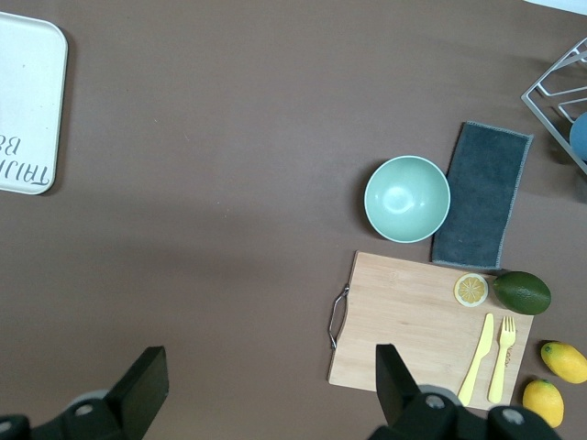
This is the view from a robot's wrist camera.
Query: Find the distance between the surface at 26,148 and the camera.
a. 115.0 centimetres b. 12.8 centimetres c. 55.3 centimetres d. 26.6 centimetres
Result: c.
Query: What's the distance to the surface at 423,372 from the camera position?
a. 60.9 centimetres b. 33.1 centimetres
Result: a.
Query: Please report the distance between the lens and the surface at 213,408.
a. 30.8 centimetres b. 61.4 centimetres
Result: b.
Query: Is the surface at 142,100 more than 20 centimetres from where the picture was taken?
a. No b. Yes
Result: b.
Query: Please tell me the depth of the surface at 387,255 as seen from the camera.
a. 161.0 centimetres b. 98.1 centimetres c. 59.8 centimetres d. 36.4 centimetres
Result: c.
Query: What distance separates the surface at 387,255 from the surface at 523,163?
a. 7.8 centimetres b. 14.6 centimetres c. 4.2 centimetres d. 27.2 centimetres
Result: d.
